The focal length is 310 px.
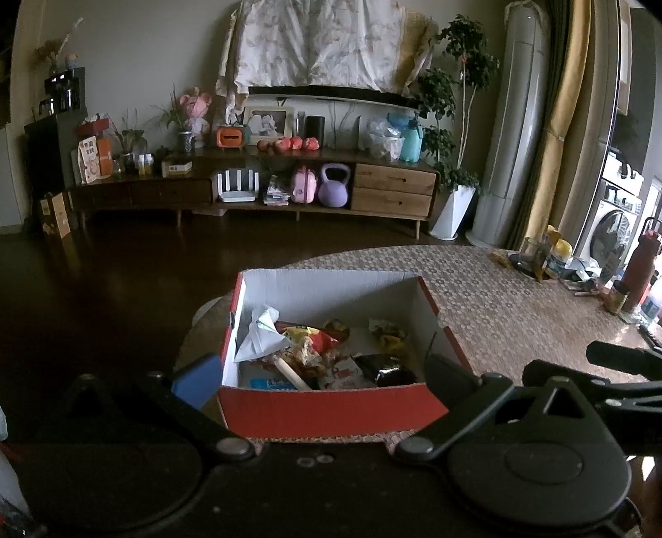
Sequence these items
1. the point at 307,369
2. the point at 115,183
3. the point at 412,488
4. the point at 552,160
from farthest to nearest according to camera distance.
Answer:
the point at 115,183, the point at 552,160, the point at 307,369, the point at 412,488

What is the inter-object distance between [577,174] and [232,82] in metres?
2.144

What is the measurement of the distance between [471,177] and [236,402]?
1.956 metres

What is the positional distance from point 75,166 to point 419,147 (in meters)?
2.326

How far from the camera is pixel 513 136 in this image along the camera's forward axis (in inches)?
61.76

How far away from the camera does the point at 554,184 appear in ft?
5.092

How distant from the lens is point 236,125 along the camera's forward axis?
1695 mm

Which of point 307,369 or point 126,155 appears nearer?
point 307,369

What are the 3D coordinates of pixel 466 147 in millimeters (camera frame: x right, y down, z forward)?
(892, -810, 1824)

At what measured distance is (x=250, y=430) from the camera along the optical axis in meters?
0.314

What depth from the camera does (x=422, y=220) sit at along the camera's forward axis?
75.16 inches

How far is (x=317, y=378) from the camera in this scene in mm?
384

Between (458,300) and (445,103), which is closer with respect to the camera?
(458,300)

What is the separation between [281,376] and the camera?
37.0 centimetres

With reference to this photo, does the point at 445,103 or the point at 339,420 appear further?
the point at 445,103

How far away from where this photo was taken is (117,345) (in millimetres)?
1031

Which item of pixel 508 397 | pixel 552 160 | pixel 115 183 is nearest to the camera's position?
pixel 508 397

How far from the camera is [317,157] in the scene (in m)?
1.719

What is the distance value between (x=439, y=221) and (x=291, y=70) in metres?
1.345

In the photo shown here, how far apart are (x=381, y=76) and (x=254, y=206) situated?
3.695 ft

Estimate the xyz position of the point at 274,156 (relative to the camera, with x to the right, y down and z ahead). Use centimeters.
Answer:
(-32.1, -65.2, 170.0)

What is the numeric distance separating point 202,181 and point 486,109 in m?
1.862

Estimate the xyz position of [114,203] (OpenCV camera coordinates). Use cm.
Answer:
(-145.2, -46.4, 170.7)
